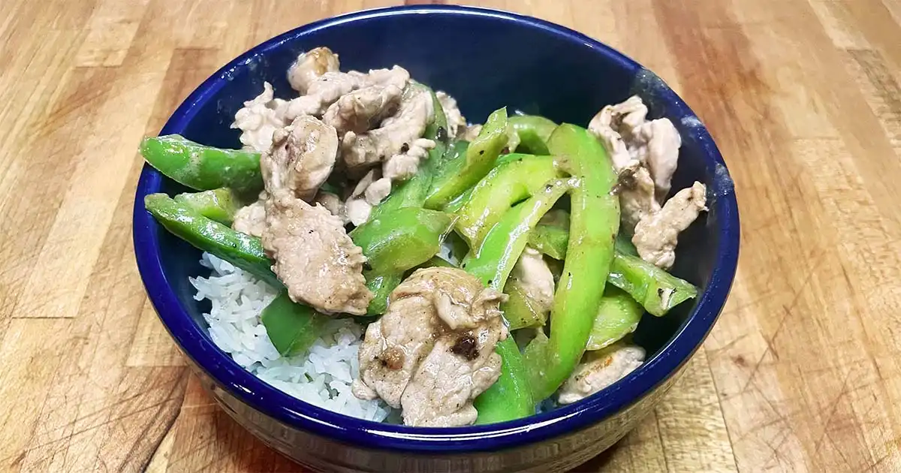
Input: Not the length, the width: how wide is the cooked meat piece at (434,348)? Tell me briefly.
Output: To fit around the cooked meat piece at (434,348), the fingers should spread 38 millimeters.
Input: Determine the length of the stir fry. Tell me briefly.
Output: At full length, the stir fry measures close to 150 millimeters.
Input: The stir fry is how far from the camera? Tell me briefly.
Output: From the viewpoint of this photo, the stir fry is 271 millimeters away.
